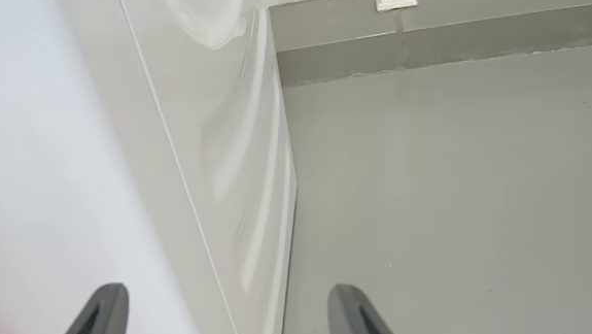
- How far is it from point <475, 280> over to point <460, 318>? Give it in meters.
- 0.061 m
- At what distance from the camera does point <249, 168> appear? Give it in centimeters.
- 47.8 cm
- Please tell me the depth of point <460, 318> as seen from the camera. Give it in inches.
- 23.0 in
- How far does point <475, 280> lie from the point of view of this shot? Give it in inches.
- 24.7 in
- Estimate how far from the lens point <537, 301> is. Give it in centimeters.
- 59.0 cm
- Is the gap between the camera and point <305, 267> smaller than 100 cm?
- Yes
